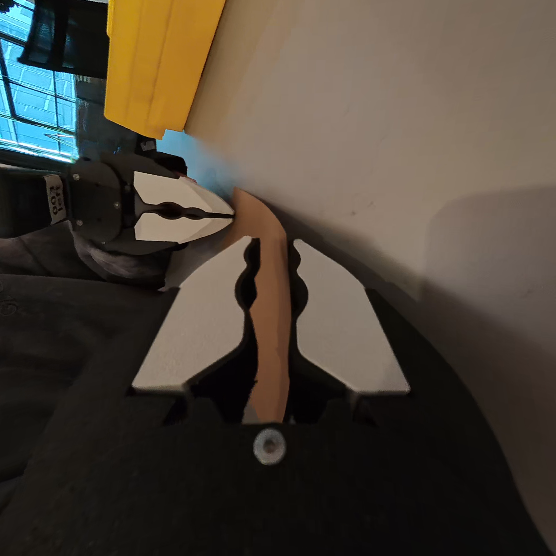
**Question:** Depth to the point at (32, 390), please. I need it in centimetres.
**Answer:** 39.6

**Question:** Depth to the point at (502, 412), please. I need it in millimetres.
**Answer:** 89

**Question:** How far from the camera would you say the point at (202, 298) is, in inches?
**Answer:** 3.5

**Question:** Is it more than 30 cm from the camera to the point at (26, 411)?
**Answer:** Yes

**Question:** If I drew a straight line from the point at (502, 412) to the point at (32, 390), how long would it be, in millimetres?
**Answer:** 548

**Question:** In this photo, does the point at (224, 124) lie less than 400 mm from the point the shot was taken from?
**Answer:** Yes

